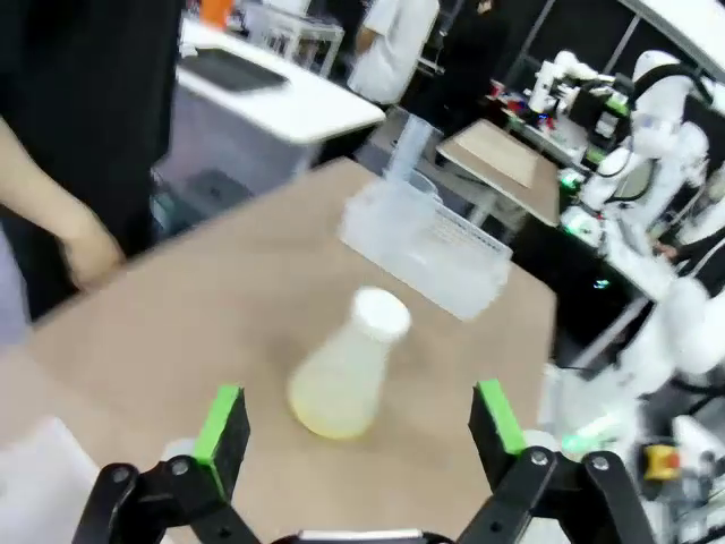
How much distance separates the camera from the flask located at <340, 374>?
38.8 cm
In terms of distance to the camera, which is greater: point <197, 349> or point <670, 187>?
Point <670, 187>
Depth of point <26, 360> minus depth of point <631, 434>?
-37.0 cm
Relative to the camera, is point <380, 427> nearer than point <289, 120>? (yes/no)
Yes
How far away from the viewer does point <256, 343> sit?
49.6 cm
